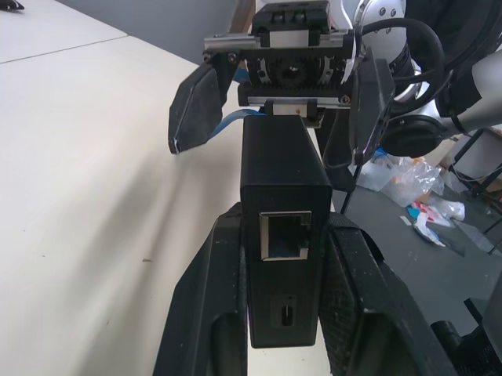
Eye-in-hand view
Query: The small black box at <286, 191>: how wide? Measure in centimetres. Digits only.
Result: 1.9
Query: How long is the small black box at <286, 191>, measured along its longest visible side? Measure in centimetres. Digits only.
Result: 7.8
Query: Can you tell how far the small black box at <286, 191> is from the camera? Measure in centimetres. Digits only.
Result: 7.2
